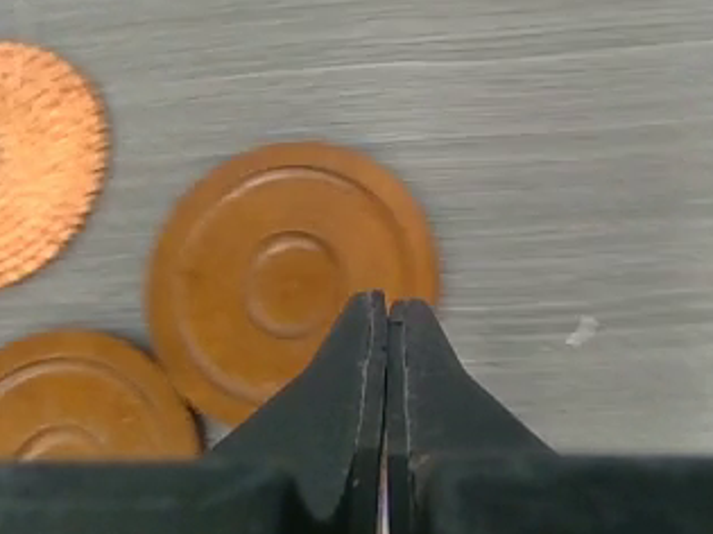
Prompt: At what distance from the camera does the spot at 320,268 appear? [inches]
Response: 12.9 inches.

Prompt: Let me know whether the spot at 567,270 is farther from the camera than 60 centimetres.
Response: No.

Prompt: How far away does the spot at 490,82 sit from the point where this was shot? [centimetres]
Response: 33.9 centimetres.

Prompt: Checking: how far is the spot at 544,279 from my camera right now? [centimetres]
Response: 32.1 centimetres.

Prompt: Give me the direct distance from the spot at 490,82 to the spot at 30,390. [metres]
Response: 0.208 metres.

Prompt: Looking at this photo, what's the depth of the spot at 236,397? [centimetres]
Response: 32.2 centimetres.

